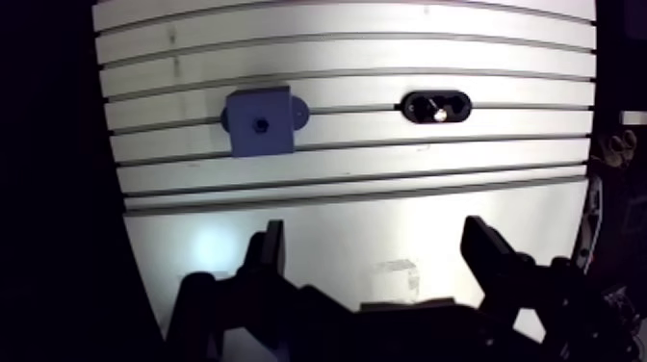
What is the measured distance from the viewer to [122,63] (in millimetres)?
461

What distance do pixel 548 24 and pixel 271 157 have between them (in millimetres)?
479

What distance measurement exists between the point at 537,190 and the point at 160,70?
613 millimetres

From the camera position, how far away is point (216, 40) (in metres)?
0.45

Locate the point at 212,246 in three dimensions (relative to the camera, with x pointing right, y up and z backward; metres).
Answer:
(-0.148, -0.094, -0.544)

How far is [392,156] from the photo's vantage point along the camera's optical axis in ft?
1.70

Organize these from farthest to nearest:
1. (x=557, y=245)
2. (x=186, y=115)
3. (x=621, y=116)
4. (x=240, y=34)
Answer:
(x=621, y=116), (x=557, y=245), (x=186, y=115), (x=240, y=34)

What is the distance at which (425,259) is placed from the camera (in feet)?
1.86

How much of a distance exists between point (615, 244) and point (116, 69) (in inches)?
105.77

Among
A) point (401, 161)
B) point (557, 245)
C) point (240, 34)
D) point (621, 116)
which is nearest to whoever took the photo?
point (240, 34)

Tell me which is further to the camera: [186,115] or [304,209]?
[304,209]

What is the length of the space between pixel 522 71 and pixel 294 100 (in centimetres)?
35.3

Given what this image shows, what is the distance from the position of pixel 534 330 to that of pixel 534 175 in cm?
36.3

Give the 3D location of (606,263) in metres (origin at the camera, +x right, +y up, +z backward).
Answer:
(1.956, -0.518, -1.818)

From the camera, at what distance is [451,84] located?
483mm

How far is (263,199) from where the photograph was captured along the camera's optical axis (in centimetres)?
53.5

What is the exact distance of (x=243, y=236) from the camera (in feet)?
1.77

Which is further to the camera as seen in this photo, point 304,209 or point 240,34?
point 304,209

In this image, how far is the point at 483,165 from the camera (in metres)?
0.53

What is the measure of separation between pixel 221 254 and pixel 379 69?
356mm

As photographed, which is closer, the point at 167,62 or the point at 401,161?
the point at 167,62

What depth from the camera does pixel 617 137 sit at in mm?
1473

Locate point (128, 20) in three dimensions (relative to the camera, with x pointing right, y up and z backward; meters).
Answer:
(-0.253, 0.229, -0.434)
